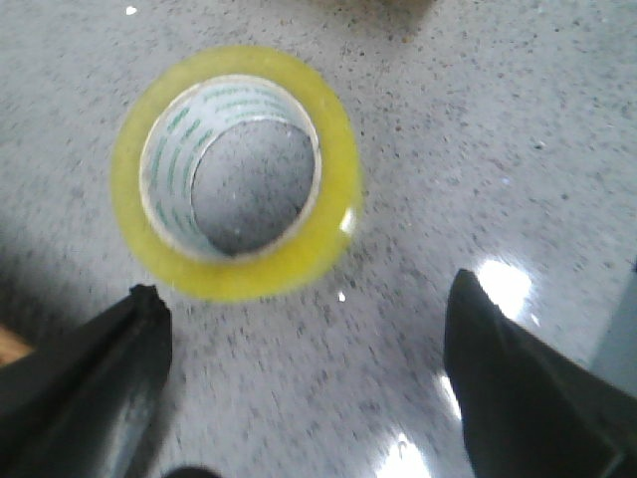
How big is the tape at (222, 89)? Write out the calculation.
Actual size ≈ 11.4 cm
Edge pixels: (215, 49), (253, 298)
Size in the image = √((253 − 215)² + (298 − 49)²) = 252 px
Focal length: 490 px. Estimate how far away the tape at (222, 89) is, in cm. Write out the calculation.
Depth = focal length × actual size ÷ size in the image = 490 × 11.4 ÷ 252 = 22.2 cm
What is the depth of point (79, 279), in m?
0.268
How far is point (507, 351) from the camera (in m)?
0.088
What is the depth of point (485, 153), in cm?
24.0
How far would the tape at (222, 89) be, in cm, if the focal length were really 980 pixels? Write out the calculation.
Depth = focal length × actual size ÷ size in the image = 980 × 11.4 ÷ 252 = 44.3 cm
